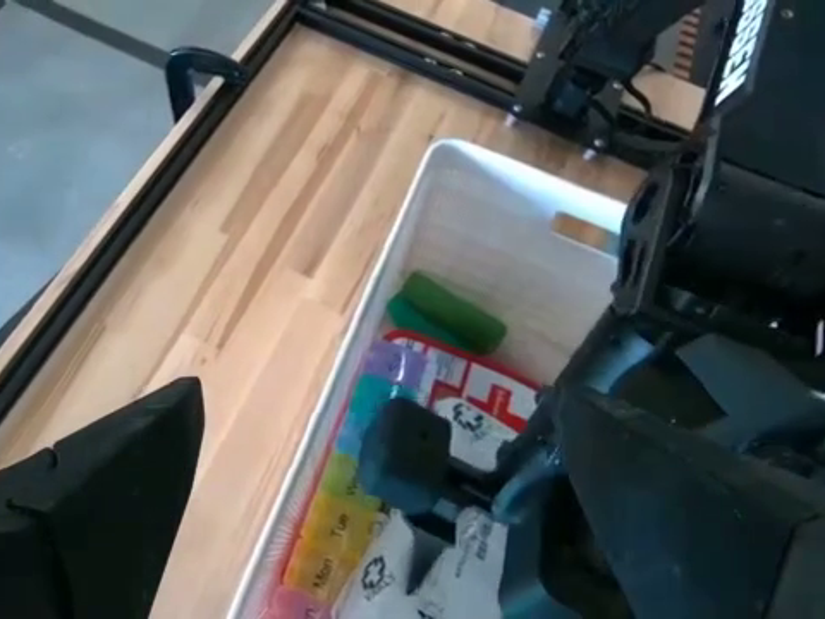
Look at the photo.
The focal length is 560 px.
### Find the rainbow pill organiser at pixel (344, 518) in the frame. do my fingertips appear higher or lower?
Higher

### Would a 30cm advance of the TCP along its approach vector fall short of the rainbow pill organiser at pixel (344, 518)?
Nope

